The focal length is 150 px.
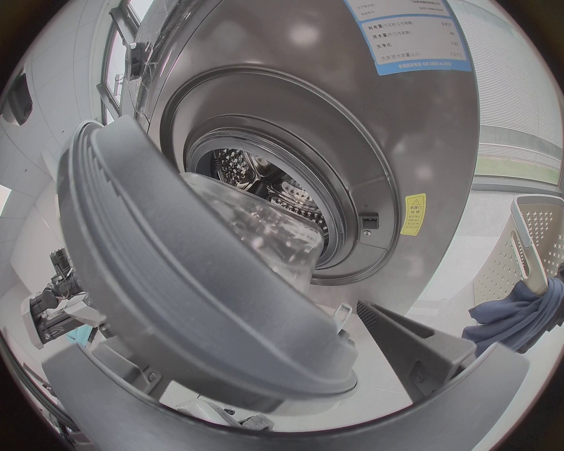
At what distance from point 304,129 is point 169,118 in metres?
0.206

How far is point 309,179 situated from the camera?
158 millimetres

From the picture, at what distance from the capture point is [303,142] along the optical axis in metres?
0.128

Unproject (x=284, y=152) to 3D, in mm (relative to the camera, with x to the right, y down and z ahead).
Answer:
(2, -74, 147)

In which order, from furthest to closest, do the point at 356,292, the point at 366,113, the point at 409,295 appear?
the point at 356,292, the point at 409,295, the point at 366,113

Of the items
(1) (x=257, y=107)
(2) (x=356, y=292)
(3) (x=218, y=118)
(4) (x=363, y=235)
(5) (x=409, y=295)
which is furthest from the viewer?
(2) (x=356, y=292)

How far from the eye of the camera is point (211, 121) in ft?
0.496

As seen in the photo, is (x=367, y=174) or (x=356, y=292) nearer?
(x=367, y=174)

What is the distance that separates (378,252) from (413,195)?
104 millimetres

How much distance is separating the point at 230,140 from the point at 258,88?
0.074m

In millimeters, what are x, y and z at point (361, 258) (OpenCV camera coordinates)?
(123, 52, 218)

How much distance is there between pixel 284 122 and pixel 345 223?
0.431 feet

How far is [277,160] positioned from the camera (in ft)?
0.513

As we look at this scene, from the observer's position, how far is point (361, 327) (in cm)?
42.9

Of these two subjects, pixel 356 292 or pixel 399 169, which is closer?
pixel 399 169

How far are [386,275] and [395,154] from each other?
7.88 inches

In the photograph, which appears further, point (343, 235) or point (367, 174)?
point (343, 235)

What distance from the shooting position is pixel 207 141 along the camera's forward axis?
17.8 cm

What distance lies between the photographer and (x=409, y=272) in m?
0.182

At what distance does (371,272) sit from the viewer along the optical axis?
8.95 inches

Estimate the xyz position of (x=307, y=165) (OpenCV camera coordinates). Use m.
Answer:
(0.026, -0.060, 0.146)

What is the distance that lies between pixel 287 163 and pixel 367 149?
0.081 meters

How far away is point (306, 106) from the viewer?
0.101m
